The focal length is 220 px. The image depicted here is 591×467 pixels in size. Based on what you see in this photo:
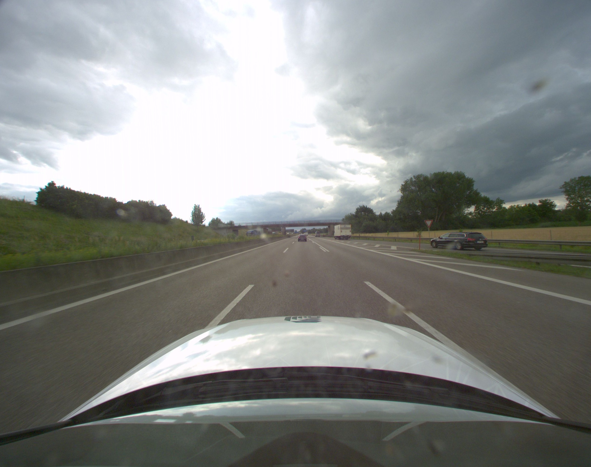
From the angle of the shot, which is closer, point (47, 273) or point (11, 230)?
point (47, 273)

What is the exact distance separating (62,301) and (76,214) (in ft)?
162

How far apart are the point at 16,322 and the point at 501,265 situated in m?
14.6

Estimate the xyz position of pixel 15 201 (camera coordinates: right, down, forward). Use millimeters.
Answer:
(-45833, -4974, 35687)

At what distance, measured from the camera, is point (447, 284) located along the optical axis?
6.21 metres

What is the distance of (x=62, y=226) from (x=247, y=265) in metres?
41.2

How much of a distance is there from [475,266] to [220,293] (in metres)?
10.0

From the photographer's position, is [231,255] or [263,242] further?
[263,242]

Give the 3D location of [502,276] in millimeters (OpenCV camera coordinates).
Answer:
(6539, 1424, 7132)

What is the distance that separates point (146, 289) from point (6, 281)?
259 cm

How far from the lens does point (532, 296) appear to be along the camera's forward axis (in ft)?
16.5

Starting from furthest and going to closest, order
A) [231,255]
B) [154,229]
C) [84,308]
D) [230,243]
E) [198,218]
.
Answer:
[198,218] > [154,229] > [230,243] > [231,255] > [84,308]

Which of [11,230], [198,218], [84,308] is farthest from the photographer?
[198,218]

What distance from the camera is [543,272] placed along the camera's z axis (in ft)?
25.2

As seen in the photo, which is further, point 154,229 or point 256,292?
point 154,229

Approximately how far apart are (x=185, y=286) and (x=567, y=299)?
372 inches

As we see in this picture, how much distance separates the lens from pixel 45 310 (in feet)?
15.6

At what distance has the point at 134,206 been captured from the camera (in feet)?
183

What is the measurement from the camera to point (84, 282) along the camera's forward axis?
596 cm

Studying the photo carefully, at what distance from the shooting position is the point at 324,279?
7269 millimetres

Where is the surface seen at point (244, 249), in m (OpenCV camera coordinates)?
(-5.52, 1.69, 22.10)

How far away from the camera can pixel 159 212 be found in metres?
66.0

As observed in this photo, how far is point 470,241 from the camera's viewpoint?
54.2 ft
